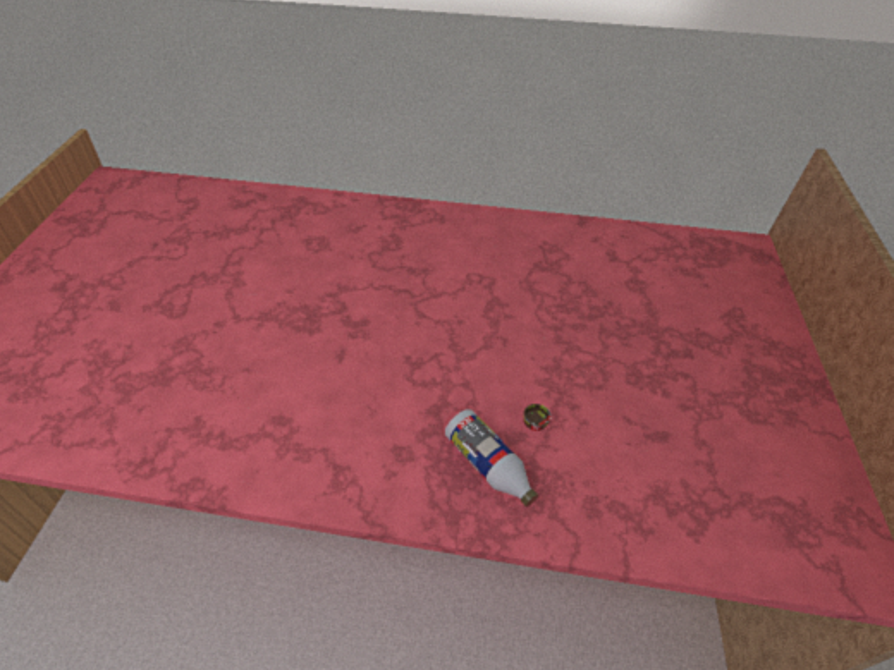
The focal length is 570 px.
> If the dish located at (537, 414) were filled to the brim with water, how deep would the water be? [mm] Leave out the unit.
16
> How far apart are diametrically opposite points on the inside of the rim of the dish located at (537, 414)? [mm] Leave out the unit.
47
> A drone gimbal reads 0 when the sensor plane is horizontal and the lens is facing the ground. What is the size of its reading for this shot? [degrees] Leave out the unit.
44
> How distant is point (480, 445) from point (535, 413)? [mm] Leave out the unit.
178
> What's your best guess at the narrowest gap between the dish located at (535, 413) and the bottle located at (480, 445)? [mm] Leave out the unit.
82
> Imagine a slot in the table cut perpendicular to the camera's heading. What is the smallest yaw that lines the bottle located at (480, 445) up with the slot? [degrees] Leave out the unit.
52
